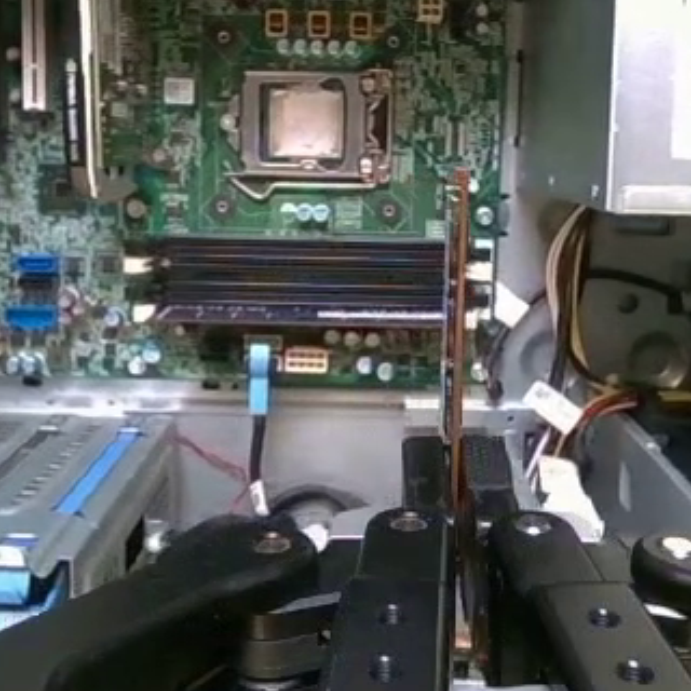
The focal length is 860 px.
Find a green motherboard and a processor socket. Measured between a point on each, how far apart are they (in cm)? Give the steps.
Green motherboard: pixel (294, 35), depth ≈ 37.7 cm
Processor socket: pixel (305, 128), depth ≈ 37.8 cm
Gap in the image plane ≈ 4.1 cm
Depth gap = 37.8 − 37.7 = 0.1 cm
Total distance = √(gap in the image plane² + depth gap²) = √(4.1² + 0.1²) = 4.1 cm
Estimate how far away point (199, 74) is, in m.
0.380
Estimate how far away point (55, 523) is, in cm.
28.6
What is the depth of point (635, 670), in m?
0.082
